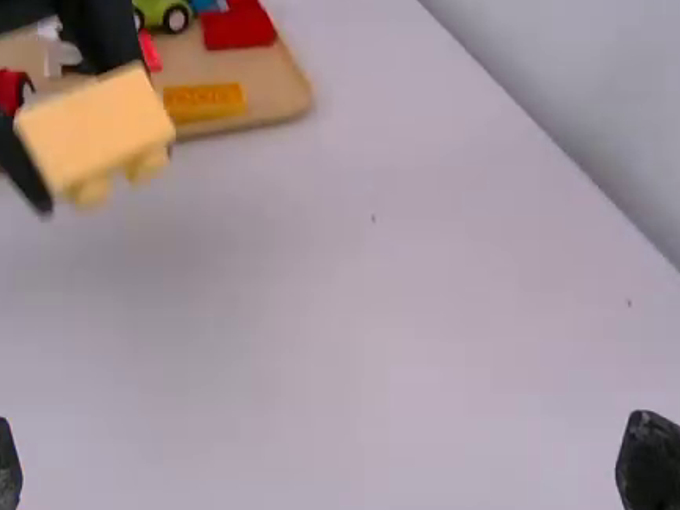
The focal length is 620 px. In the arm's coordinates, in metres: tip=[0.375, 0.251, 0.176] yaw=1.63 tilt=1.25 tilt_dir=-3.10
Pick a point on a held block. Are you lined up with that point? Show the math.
Held block: at (96, 132)
Where the gripper would land if it went straight down: below the image
Offset right in the image ≈ -0.054 m
Offset up in the image ≈ 0.080 m
Image right, in the arm's axes = (cos(yaw), sin(yaw)) = (cos(1.63), sin(1.63)) = (-0.059, 0.998)
Image up, in the arm's axes = (-sin(yaw), cos(yaw)) = (-0.998, -0.059)
Move = offset right · image right + offset up · image up = -0.054 · (-0.059, 0.998) + 0.080 · (-0.998, -0.059) = (-0.077, -0.059) m
Goal = tip + move = (0.375, 0.251) + (-0.077, -0.059) = (0.298, 0.192) m
Distance to move = √((-0.077)² + (-0.059)²) = 0.097 m
Lined up (within 0.02 m)? 0.097 ≥ 0.02, so no
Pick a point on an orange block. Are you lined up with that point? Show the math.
Orange block: at (206, 101)
Where the gripper would land if it went straight down: below the image
Offset right in the image ≈ -0.077 m
Offset up in the image ≈ 0.363 m
Image right, in the arm's axes = (cos(yaw), sin(yaw)) = (cos(1.63), sin(1.63)) = (-0.059, 0.998)
Image up, in the arm's axes = (-sin(yaw), cos(yaw)) = (-0.998, -0.059)
Move = offset right · image right + offset up · image up = -0.077 · (-0.059, 0.998) + 0.363 · (-0.998, -0.059) = (-0.358, -0.098) m
Goal = tip + move = (0.375, 0.251) + (-0.358, -0.098) = (0.017, 0.153) m
Distance to move = √((-0.358)² + (-0.098)²) = 0.371 m
Lined up (within 0.02 m)? 0.371 ≥ 0.02, so no
